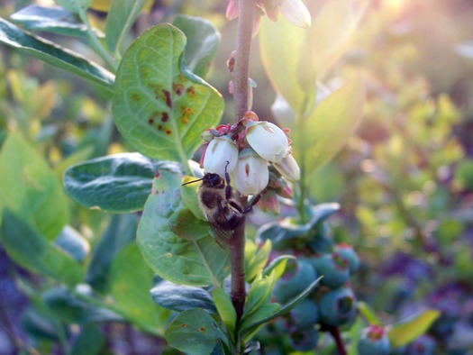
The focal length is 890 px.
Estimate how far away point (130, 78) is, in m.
0.199
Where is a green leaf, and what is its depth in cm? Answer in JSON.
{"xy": [162, 98], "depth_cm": 20.4}
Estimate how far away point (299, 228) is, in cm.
24.1
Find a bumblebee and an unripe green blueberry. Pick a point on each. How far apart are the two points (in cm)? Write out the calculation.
Bumblebee: at (222, 205), depth ≈ 19.0 cm
Unripe green blueberry: at (294, 280), depth ≈ 23.5 cm
Gap in the image plane ≈ 2.8 cm
Depth gap = 23.5 - 19.0 = 4.5 cm
Total distance = √(gap in the image plane² + depth gap²) = √(2.8² + 4.5²) = 5.3 cm
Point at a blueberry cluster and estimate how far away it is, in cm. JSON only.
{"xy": [307, 270], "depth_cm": 23.7}
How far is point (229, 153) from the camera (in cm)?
18.3
